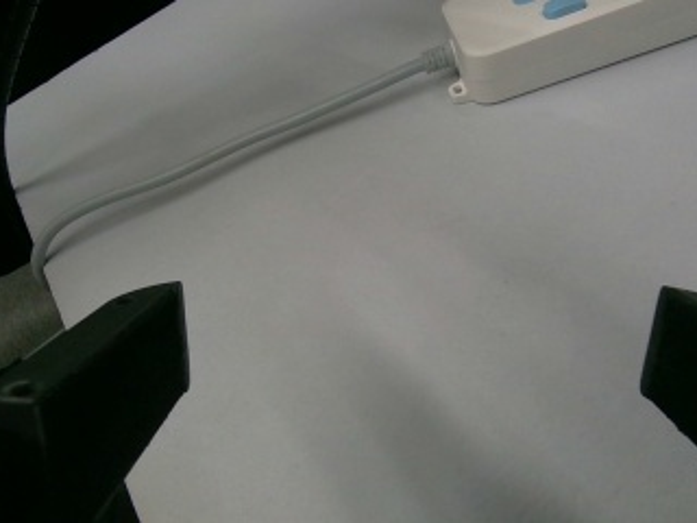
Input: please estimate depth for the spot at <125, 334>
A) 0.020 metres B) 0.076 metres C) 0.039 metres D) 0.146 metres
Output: B
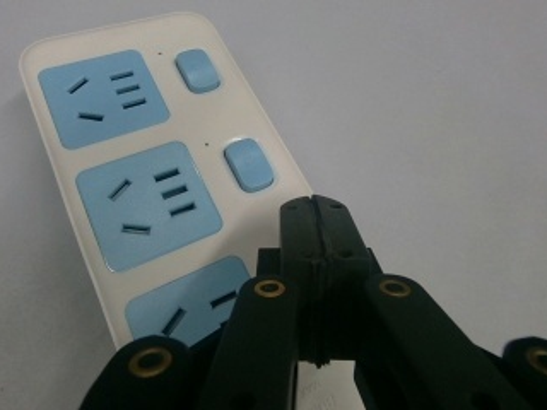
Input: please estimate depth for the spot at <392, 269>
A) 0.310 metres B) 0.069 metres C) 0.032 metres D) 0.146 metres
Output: D
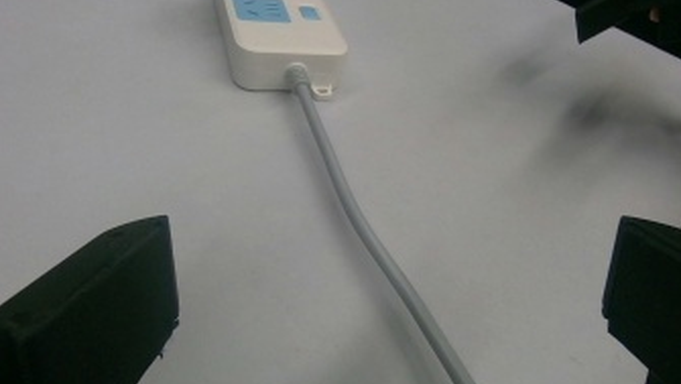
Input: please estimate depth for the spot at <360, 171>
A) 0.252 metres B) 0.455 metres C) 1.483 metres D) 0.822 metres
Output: A
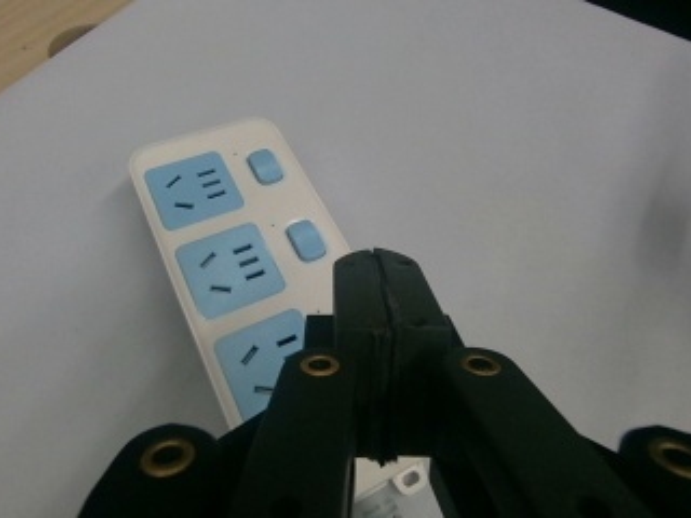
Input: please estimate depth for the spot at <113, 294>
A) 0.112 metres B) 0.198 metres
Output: B
